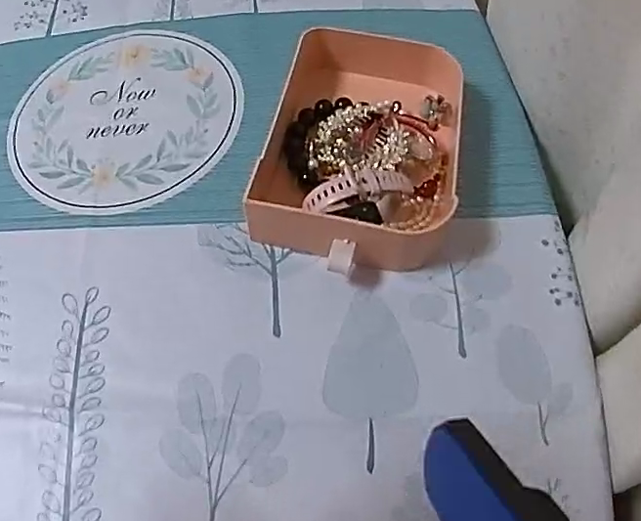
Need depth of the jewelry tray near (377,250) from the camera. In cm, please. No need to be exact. About 39 cm from the camera.
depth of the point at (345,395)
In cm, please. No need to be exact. Around 36 cm.
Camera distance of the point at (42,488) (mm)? 327 mm from the camera.
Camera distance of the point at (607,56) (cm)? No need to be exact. The point at (607,56) sits about 37 cm away.
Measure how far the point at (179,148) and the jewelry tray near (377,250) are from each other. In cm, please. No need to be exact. Best guess: 18 cm.
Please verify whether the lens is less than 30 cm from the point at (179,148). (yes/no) no
